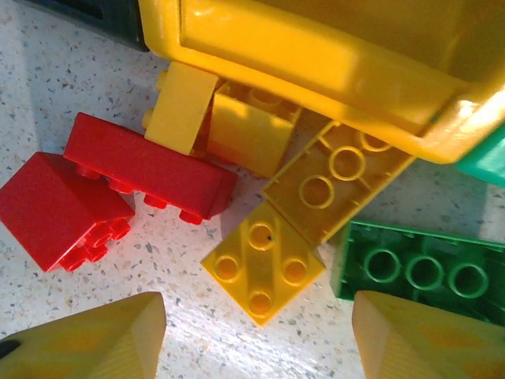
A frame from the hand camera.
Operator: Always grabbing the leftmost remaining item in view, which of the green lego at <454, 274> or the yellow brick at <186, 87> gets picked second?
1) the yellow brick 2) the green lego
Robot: 2) the green lego
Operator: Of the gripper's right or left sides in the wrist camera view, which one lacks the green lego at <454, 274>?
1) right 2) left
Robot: 2) left
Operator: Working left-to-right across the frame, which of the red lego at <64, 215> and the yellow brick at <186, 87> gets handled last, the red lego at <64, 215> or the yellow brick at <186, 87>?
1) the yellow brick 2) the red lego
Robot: 1) the yellow brick
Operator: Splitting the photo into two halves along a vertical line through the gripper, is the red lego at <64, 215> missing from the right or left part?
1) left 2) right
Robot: 2) right
